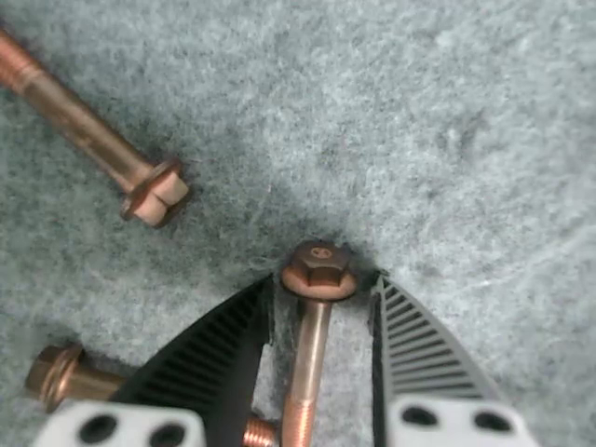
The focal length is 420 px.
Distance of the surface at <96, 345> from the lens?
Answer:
11.7 cm
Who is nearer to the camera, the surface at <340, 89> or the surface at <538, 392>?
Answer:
the surface at <340, 89>
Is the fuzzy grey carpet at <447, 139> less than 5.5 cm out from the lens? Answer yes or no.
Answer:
no
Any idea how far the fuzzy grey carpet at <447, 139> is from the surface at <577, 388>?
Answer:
7.7 cm
